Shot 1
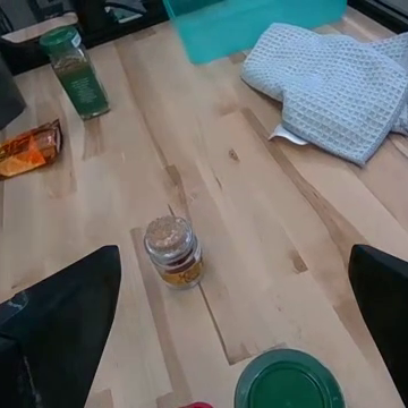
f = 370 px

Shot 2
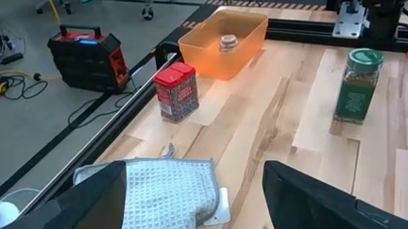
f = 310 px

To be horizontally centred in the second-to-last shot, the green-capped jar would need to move right.
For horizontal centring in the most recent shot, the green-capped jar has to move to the left.
